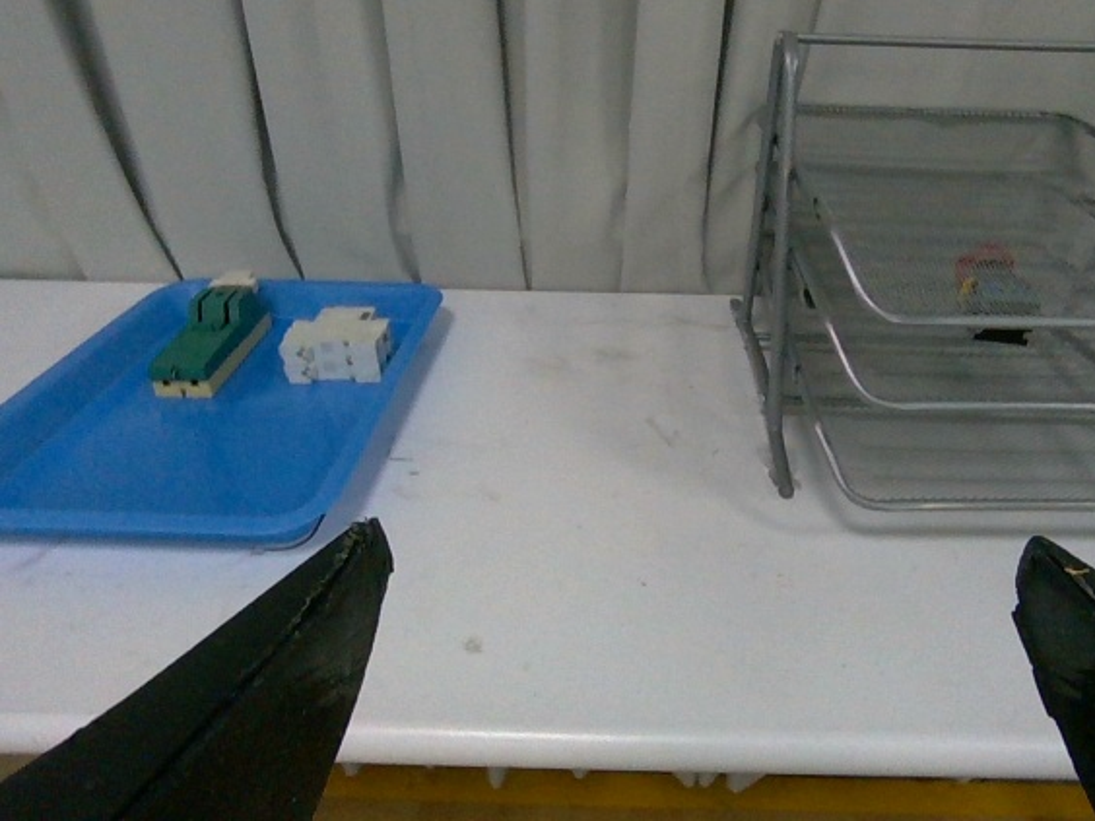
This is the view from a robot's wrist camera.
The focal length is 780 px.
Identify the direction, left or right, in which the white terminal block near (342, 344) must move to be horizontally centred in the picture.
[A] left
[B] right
[B]
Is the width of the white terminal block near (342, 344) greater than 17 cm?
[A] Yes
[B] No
[B]
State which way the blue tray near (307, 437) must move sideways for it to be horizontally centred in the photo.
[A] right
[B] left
[A]
